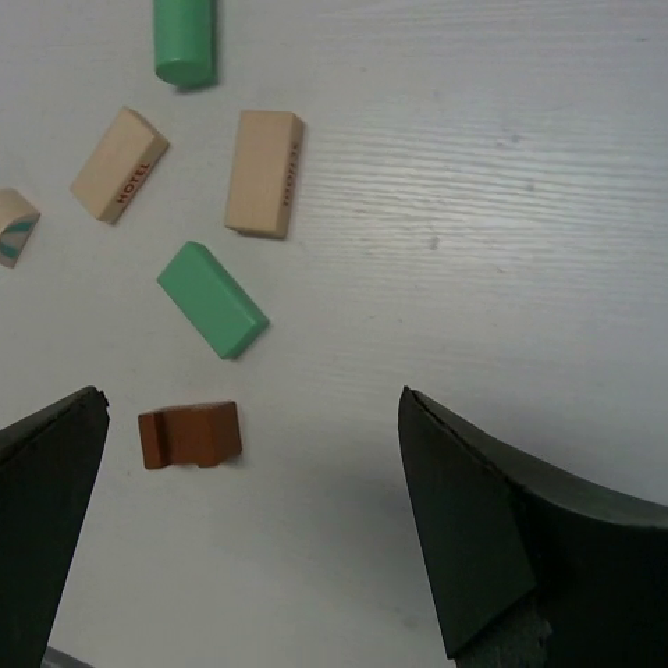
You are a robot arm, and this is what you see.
the pale tan block seen at (130, 149) measured length: 2.4 in.
the brown block seen at (198, 434) measured width: 1.2 in.
the mint green block seen at (198, 284) measured width: 1.3 in.
the pale tan block seen at (130, 149) width estimate: 1.3 in.
the mint green block seen at (198, 284) tip-to-tip length: 2.5 in.
the pale tan block seen at (130, 149) depth: 11.8 in.
dist the brown block seen at (198, 434) to the pale tan block seen at (130, 149): 6.3 in.
